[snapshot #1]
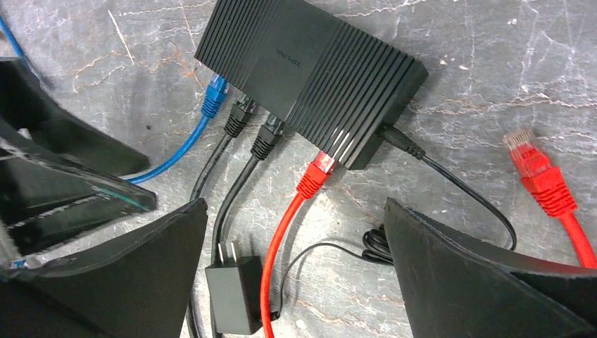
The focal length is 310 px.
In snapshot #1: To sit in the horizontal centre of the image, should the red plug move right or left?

left

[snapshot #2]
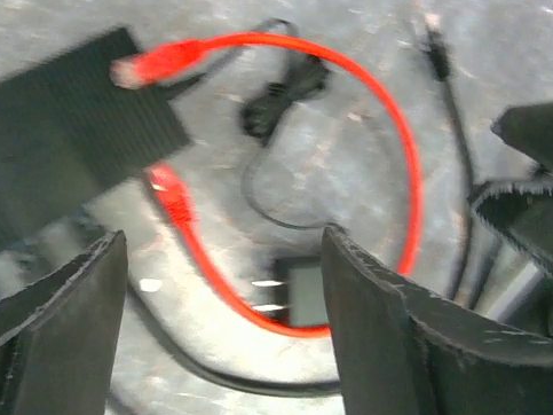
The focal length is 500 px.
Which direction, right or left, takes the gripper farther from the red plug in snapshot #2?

right

